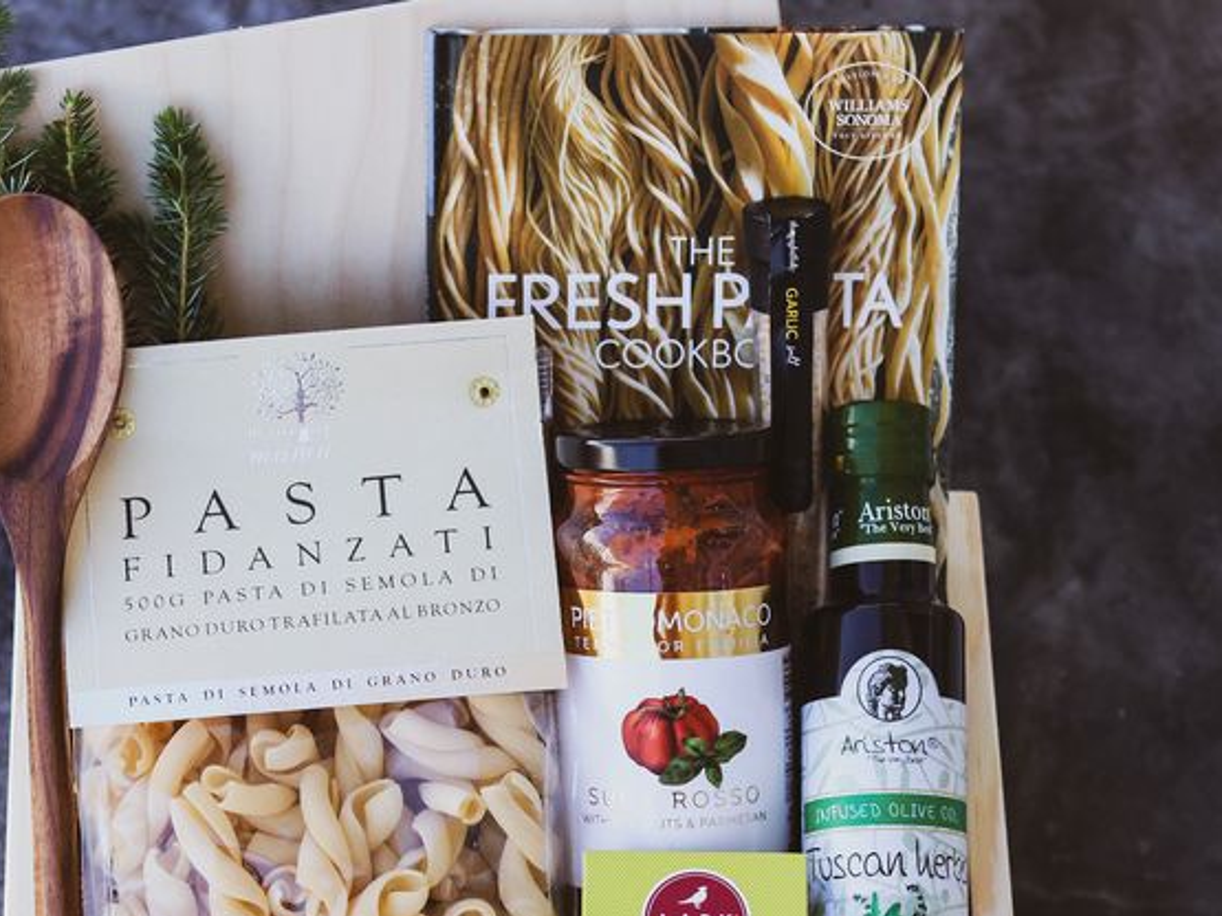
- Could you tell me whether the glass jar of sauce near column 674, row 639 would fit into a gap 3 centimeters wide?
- no
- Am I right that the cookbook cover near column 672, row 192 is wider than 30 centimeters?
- no
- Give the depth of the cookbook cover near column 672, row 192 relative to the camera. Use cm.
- 82.6 centimeters
